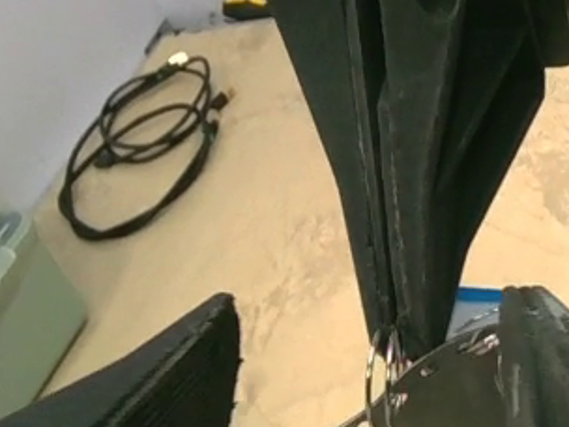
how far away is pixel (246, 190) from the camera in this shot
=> Depth: 738 mm.
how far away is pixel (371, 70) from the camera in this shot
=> Depth: 156 mm.
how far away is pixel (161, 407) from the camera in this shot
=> Depth: 102 mm.
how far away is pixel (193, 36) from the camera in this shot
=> Depth: 993 mm.
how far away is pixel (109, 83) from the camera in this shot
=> Depth: 1002 mm.
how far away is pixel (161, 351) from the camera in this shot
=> Depth: 112 mm.
